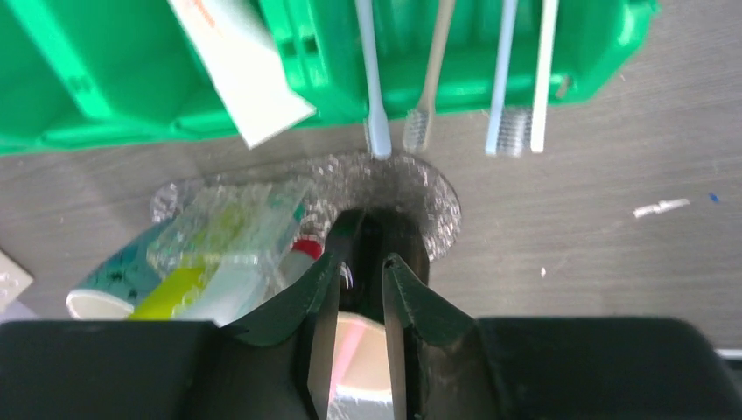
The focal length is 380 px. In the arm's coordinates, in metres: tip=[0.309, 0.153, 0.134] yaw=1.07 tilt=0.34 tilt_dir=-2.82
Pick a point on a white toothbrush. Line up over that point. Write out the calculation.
White toothbrush: pixel (377, 122)
Where the gripper would land: (409, 129)
Offset right in the image ≈ -0.009 m
Offset up in the image ≈ 0.027 m
Image right, in the arm's axes = (cos(yaw), sin(yaw)) = (cos(1.07), sin(1.07)) = (0.480, 0.877)
Image up, in the arm's axes = (-sin(yaw), cos(yaw)) = (-0.877, 0.480)
Move = offset right × image right + offset up × image up = -0.009 × (0.480, 0.877) + 0.027 × (-0.877, 0.480) = (-0.028, 0.005) m
New position = tip + move = (0.309, 0.153) + (-0.028, 0.005) = (0.281, 0.158) m
Length of the move = √((-0.028)² + 0.005²) = 0.028 m
Lined up before the move (within 0.02 m)? 0.028 ≥ 0.02, so no
